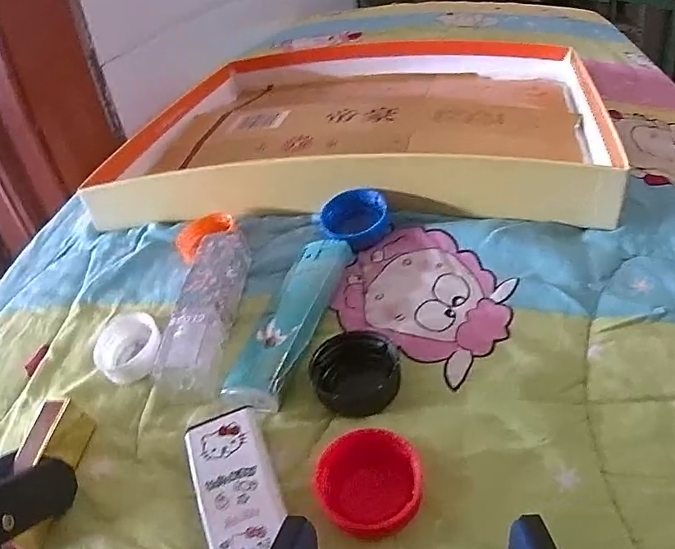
distance camera the spot at column 129, row 362 I'd say 0.205 m.
How far away does the spot at column 655, row 416 sit from the point where this was shot? 0.135 m or so.
What distance separates the spot at column 406, row 27 from the camera? That's 0.600 m.
If I drew a straight line from the spot at column 667, row 538 to the spot at column 192, row 415, how long would it be? I'd say 0.163 m.
